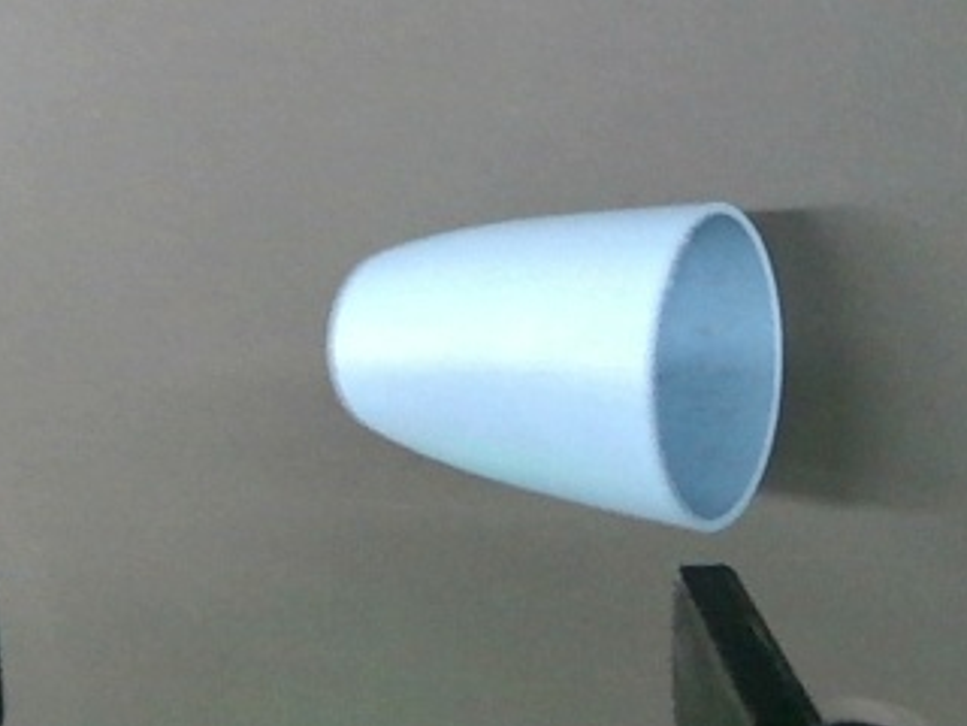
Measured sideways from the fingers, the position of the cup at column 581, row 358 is 47 millimetres right.
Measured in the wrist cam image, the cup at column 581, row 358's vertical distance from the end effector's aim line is 19 millimetres up.
